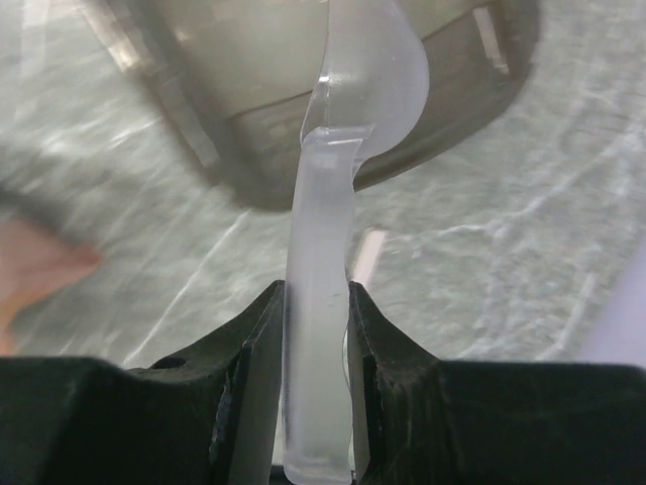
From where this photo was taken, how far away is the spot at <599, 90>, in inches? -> Depth: 15 inches.
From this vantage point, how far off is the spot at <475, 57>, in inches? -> 10 inches from the camera.
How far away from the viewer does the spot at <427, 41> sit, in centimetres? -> Its depth is about 25 centimetres.
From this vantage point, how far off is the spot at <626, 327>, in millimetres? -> Maybe 474 millimetres.
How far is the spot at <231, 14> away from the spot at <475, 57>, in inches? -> Looks like 7 inches.
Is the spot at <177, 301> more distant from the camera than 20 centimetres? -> Yep
